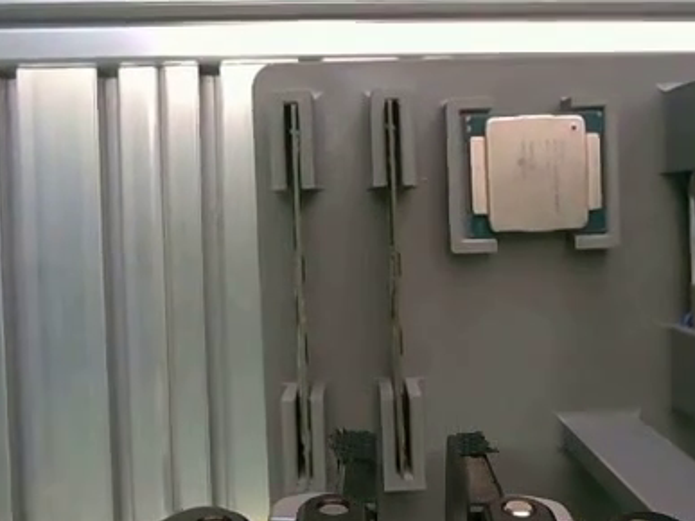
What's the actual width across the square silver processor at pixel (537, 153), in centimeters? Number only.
3.7
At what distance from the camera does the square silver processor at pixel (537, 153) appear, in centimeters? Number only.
26.3
